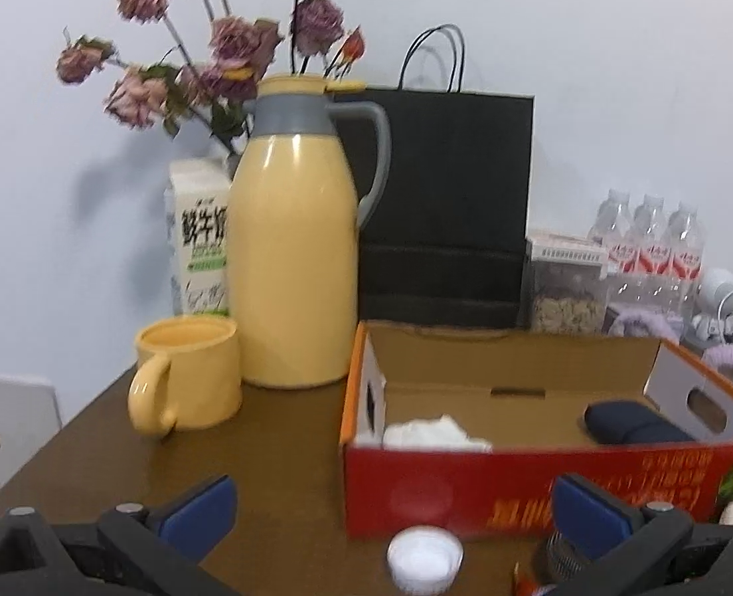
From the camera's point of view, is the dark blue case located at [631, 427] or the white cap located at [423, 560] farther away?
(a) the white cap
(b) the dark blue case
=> (b) the dark blue case
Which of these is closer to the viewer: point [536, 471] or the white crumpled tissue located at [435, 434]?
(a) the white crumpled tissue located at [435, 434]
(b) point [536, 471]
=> (b) point [536, 471]
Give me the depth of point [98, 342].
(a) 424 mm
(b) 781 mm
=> (b) 781 mm
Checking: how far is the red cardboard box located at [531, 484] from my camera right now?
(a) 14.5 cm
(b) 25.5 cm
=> (b) 25.5 cm
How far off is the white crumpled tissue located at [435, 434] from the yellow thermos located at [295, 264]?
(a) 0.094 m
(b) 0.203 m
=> (b) 0.203 m
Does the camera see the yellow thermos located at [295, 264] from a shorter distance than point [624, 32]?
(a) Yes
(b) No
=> (a) Yes
